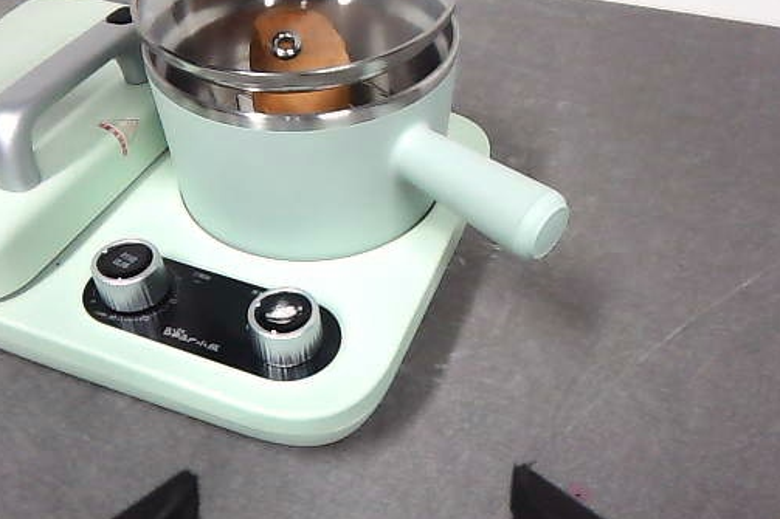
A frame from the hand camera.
[request] If the image is rotated 180 degrees, which side of the lid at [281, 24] does the chrome handle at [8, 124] end up on: right or left?
[reply] Right.
[request] To swap the chrome handle and the lid, which way should someone at the camera slide the lid, left or right?
[reply] Left.
